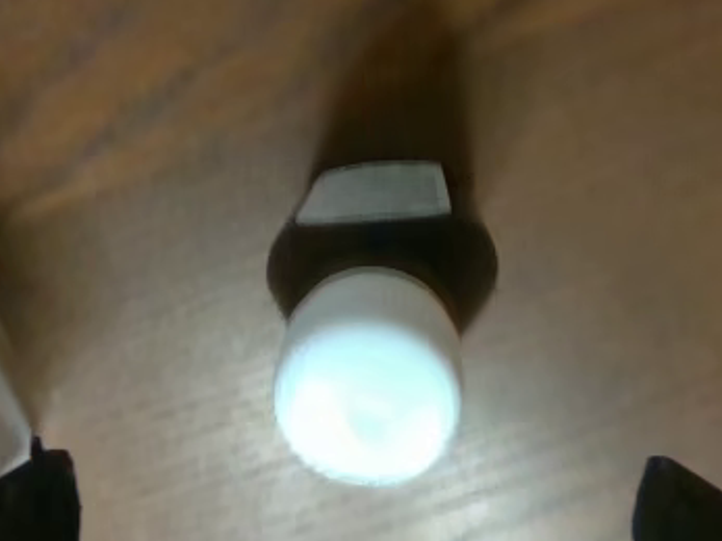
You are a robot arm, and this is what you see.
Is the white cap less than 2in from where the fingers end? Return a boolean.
True
